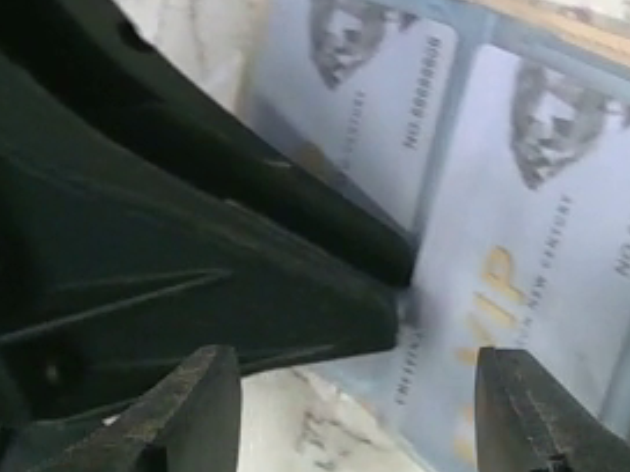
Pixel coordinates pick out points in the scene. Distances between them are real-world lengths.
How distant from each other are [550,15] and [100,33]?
0.307 feet

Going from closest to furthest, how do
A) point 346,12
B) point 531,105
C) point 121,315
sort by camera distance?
point 531,105 < point 121,315 < point 346,12

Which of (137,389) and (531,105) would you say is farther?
(137,389)

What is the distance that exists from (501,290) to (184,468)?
102mm

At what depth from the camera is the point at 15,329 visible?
207 mm

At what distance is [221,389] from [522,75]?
9.3 cm

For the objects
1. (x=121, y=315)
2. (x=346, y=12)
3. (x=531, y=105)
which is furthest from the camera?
(x=346, y=12)

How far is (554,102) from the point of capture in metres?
0.18

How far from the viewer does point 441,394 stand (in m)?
0.21

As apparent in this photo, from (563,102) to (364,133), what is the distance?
0.192ft

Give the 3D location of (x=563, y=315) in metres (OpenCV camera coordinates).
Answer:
(0.046, 0.015, 0.183)

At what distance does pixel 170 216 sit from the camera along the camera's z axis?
0.647 ft

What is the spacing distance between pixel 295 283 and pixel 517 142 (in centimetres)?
5.2

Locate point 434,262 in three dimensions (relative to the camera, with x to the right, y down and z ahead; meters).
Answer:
(0.026, 0.006, 0.213)

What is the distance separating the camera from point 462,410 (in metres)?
0.21

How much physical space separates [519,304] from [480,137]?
35 millimetres

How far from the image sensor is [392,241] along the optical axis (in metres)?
0.22

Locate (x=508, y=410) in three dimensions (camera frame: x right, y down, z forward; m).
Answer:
(0.023, 0.021, 0.118)

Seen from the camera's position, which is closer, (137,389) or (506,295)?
(506,295)

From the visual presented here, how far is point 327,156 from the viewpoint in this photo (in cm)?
24.1

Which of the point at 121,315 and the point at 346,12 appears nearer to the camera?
the point at 121,315

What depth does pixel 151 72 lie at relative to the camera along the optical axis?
0.22m

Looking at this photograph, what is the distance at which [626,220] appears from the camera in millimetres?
171
